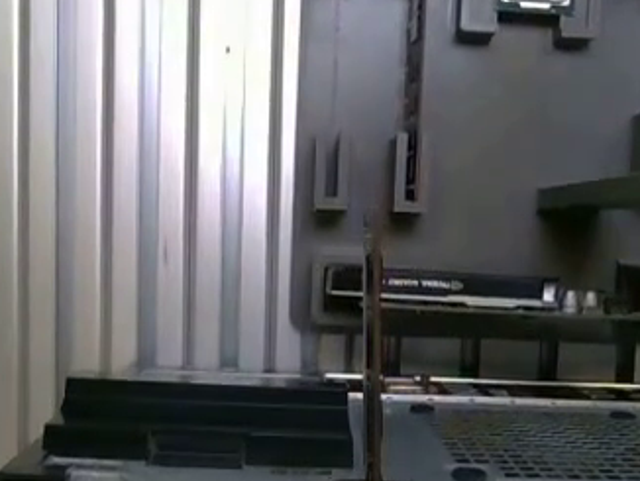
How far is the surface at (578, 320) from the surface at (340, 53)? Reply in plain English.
The actual distance between the surface at (578, 320) and the surface at (340, 53) is close to 17.3 centimeters.

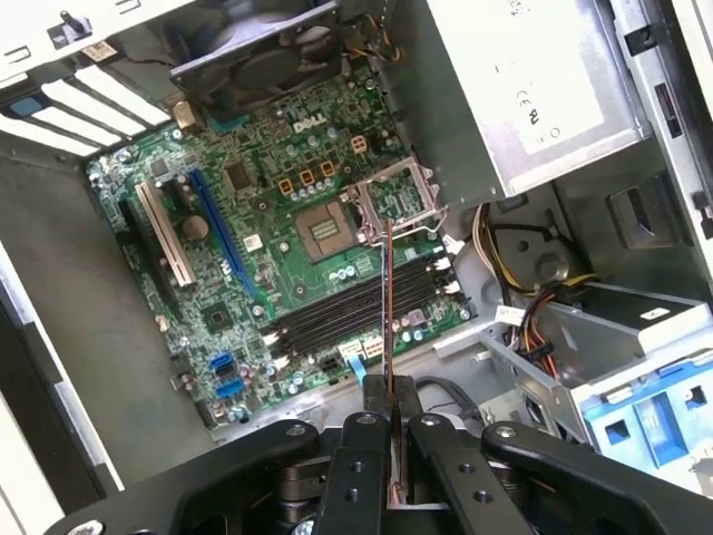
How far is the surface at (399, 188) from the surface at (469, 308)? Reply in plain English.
The actual distance between the surface at (399, 188) and the surface at (469, 308) is close to 11.6 centimeters.

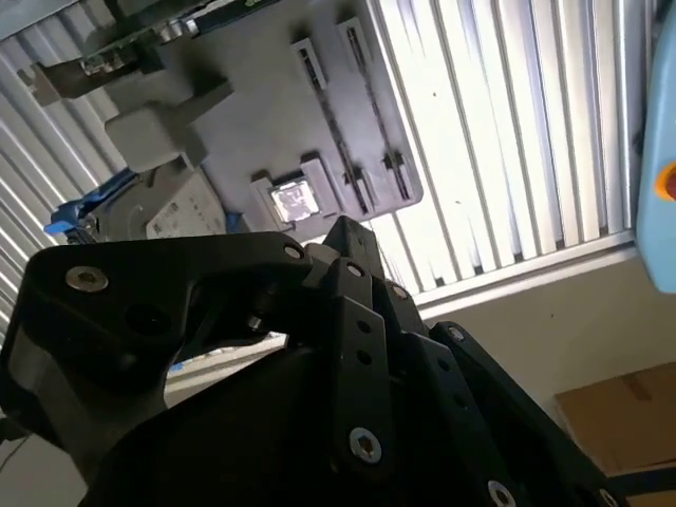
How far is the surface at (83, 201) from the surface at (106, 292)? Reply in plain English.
The actual distance between the surface at (83, 201) and the surface at (106, 292) is close to 18.6 centimeters.

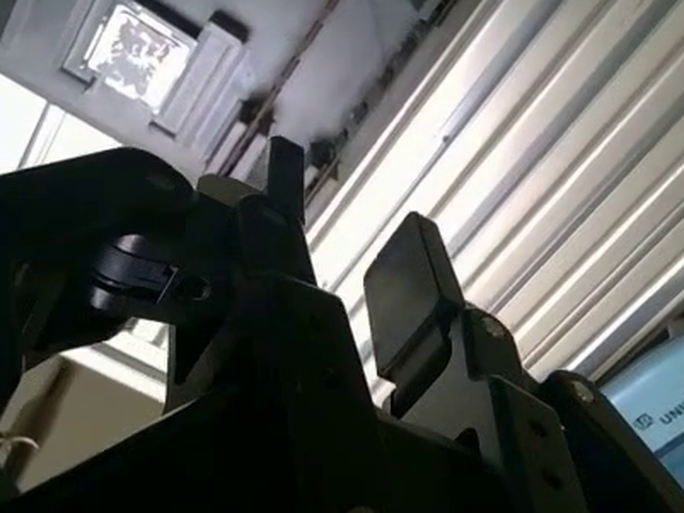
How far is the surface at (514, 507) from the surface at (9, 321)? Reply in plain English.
The actual distance between the surface at (514, 507) and the surface at (9, 321) is close to 6.0 centimeters.

